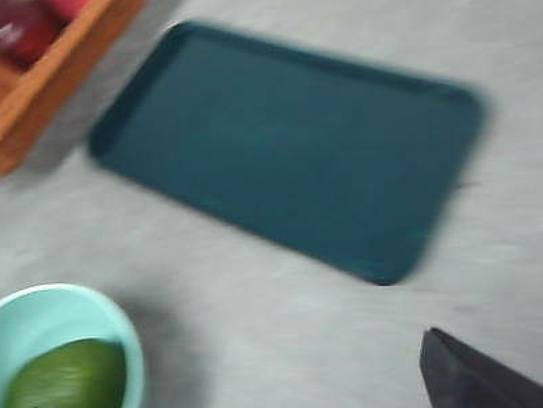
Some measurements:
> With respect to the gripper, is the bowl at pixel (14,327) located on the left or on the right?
left
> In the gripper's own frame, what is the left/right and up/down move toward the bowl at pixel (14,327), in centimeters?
left 11.4 centimeters / down 13.4 centimeters
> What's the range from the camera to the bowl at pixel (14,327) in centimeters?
37.4 centimeters
